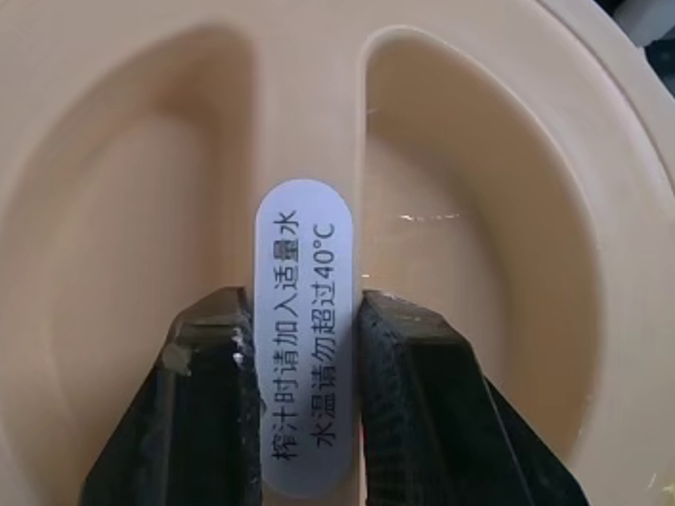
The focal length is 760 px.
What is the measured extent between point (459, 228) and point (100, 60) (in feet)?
0.20

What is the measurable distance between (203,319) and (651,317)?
0.212ft

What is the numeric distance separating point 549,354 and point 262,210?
48 mm

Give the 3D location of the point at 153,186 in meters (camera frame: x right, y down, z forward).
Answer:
(-0.028, -0.010, 0.113)

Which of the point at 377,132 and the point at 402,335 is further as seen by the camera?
the point at 377,132

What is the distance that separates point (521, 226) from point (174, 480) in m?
0.07

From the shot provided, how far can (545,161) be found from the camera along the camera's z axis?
114 mm

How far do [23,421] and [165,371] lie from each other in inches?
1.37

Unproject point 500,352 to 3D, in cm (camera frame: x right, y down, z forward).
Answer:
(2.4, 1.5, 12.0)

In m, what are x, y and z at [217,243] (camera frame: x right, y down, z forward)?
(-0.018, -0.001, 0.112)

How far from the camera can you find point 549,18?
0.389 feet

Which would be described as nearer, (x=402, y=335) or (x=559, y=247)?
(x=402, y=335)

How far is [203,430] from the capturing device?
2.63 inches

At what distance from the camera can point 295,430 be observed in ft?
0.31

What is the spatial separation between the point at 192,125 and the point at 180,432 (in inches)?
2.36

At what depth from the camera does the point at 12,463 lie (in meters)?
0.09

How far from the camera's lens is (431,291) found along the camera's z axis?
0.12 meters

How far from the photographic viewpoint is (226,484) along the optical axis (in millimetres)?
63

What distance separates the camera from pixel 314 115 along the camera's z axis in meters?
0.10

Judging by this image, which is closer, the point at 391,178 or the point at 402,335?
the point at 402,335

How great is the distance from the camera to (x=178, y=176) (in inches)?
4.45
